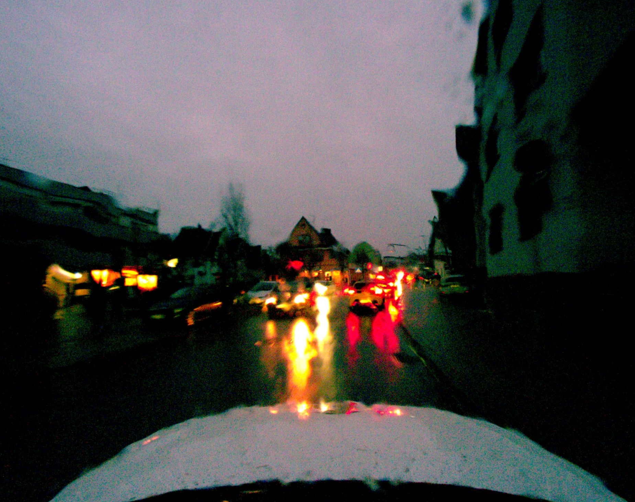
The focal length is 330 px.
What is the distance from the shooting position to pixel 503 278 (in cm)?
954

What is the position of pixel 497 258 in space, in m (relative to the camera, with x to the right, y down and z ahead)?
(5.80, 0.25, 10.64)

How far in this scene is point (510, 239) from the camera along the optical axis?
8875 millimetres

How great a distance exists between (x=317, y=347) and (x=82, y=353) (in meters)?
5.38

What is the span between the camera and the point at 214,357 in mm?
6783

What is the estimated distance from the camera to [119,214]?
1423 inches

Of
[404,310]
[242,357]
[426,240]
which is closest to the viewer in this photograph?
[242,357]

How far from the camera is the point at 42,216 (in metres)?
26.2

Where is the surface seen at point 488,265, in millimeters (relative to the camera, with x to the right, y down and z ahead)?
(6439, 577, 12425)

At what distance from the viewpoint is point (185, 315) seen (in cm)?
1164

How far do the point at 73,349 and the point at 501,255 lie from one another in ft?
38.7

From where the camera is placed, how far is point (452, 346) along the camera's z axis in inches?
267

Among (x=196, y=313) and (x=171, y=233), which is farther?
(x=171, y=233)

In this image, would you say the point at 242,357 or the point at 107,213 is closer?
the point at 242,357

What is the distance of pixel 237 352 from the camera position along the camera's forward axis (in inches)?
271

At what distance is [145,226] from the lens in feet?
131

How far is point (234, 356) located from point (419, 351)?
3.78 meters

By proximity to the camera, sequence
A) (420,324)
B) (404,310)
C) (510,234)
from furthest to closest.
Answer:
(404,310), (420,324), (510,234)

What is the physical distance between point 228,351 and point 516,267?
7.30m

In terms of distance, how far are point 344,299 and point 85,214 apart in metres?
28.4

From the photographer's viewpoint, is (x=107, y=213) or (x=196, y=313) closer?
(x=196, y=313)

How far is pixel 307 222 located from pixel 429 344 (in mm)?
55155

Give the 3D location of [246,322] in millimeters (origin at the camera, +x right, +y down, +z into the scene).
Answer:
(-3445, 3437, 16088)
